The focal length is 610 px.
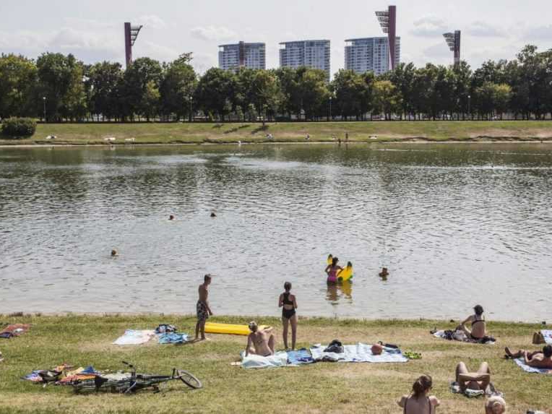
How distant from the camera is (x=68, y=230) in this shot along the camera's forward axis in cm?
4209

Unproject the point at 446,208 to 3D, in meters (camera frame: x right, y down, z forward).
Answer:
(13.91, 0.12, 49.04)

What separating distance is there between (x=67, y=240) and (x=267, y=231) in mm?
12835

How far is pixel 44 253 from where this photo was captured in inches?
1401

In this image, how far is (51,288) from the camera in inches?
1141

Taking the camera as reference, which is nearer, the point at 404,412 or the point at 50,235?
the point at 404,412

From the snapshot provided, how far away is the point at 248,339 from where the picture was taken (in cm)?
1790

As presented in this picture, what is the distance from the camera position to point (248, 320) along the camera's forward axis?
2286 cm

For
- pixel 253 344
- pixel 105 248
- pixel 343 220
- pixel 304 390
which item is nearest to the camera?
pixel 304 390

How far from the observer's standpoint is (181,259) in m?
34.2

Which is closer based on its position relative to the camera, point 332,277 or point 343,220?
point 332,277

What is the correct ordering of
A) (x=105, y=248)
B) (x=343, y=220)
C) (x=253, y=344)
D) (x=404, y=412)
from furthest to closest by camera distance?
(x=343, y=220) → (x=105, y=248) → (x=253, y=344) → (x=404, y=412)

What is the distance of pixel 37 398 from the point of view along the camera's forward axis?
1451cm

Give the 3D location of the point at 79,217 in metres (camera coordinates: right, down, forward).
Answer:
(-14.93, 0.83, 46.64)

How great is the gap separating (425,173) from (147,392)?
62190mm

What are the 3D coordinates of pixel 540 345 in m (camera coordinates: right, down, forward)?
(8.43, 4.42, 19.00)

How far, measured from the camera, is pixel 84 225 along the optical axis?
43566 millimetres

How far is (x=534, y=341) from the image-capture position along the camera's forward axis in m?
19.3

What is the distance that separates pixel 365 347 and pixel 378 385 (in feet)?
11.2

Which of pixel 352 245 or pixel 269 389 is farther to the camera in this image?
pixel 352 245

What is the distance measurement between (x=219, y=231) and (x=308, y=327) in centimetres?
2065

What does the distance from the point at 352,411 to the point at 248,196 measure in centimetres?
4342

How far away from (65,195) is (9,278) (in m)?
28.5
